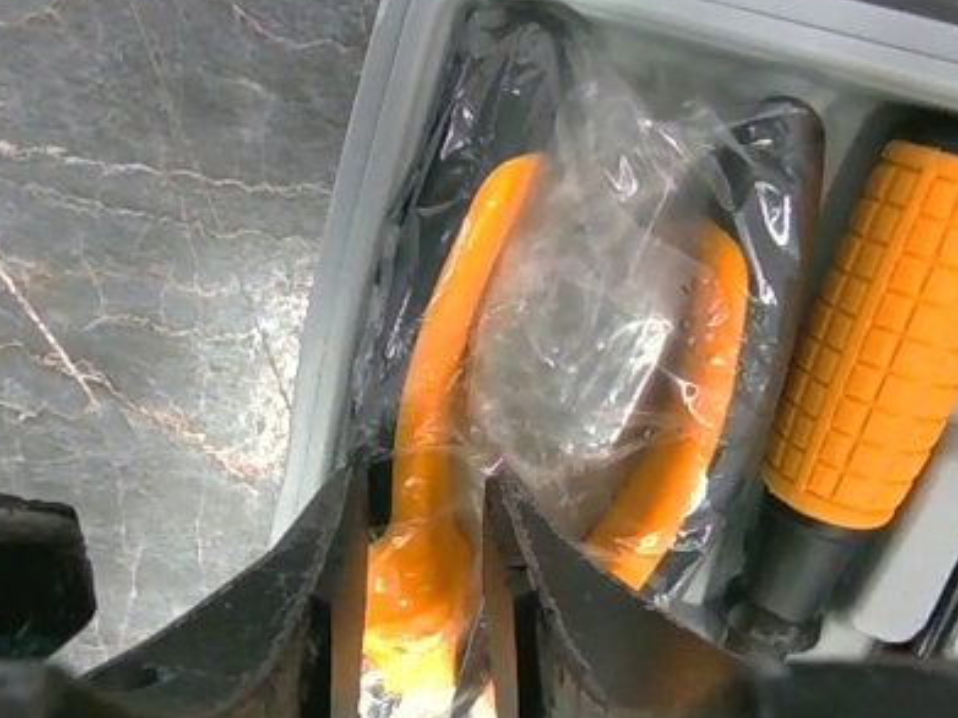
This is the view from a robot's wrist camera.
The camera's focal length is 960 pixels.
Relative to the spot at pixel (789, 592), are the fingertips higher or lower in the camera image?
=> Higher.
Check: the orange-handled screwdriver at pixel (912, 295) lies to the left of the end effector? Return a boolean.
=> False
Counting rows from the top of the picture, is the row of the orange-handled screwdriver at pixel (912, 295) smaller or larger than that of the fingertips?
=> Smaller.
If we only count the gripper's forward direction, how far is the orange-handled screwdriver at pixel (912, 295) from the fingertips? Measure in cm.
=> 0.5 centimeters forward.
